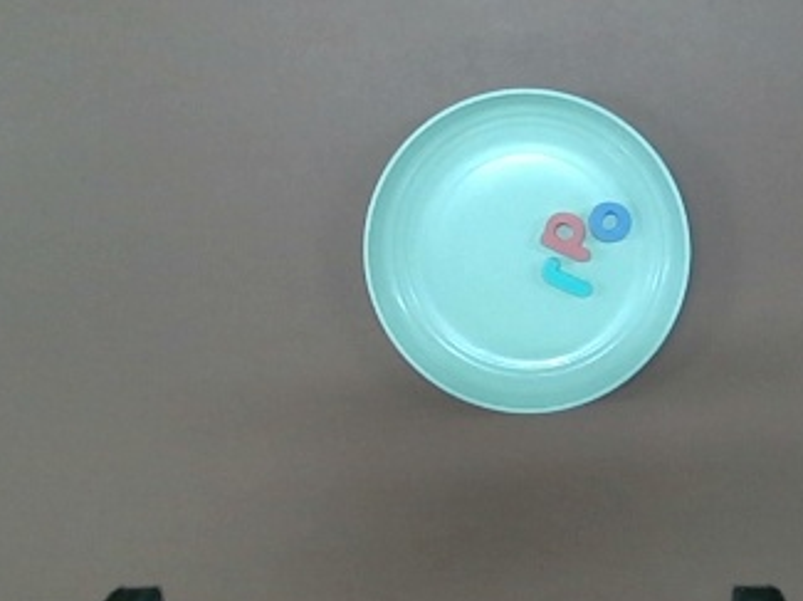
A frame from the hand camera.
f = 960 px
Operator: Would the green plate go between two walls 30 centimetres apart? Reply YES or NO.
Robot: YES.
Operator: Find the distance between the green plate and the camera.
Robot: 59.8 centimetres.
